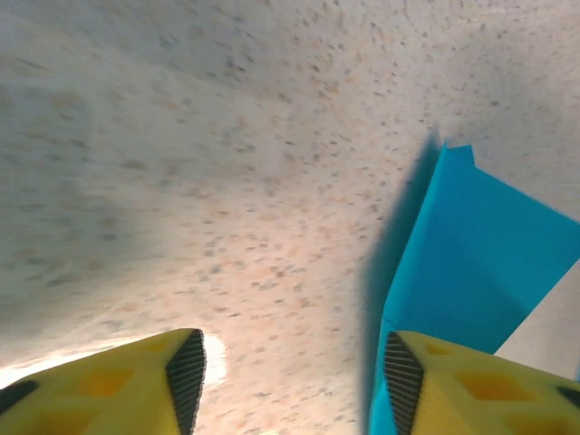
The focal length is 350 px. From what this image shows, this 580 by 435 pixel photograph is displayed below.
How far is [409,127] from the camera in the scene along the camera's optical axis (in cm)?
17.6

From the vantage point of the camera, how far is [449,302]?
0.558ft

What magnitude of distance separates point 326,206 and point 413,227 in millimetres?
66

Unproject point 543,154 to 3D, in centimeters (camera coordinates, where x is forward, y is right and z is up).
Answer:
(27.8, 20.1, 5.0)

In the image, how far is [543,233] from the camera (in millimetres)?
164

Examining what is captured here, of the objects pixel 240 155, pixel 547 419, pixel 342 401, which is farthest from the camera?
pixel 342 401

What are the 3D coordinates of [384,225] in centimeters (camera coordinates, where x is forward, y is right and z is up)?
(17.9, 4.8, -0.4)

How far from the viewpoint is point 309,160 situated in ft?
0.471

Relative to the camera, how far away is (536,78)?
0.246 meters

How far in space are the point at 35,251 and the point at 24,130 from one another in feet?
0.106

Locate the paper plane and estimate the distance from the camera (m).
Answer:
(470, 255), 0.173 m

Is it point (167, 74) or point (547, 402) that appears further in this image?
point (167, 74)

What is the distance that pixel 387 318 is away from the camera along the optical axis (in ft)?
0.605

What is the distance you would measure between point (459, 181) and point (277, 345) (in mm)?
125

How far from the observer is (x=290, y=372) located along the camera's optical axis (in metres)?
0.160

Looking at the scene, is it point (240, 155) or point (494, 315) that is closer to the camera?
point (240, 155)

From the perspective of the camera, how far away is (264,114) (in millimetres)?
128

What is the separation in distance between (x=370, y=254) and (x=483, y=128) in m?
0.116
